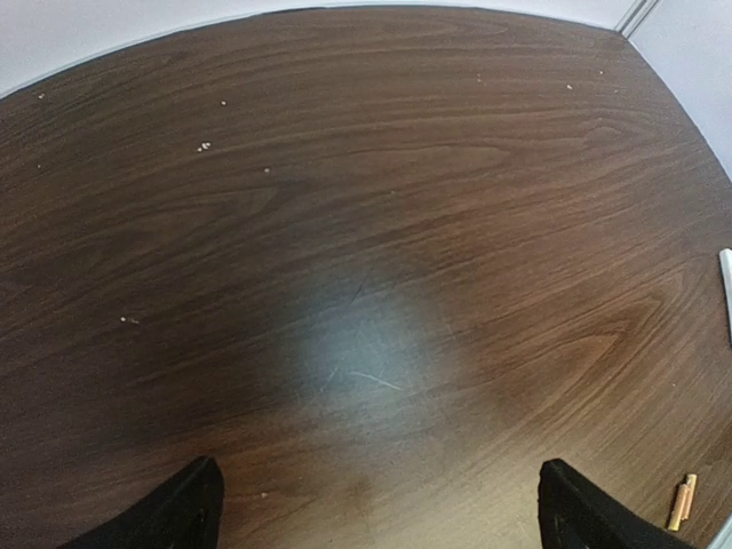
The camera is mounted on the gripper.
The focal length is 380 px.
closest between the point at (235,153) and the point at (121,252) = the point at (121,252)
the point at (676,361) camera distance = 288 mm
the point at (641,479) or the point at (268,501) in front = the point at (268,501)
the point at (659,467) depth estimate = 249 mm
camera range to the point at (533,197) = 309 mm
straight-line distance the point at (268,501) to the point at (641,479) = 291 mm
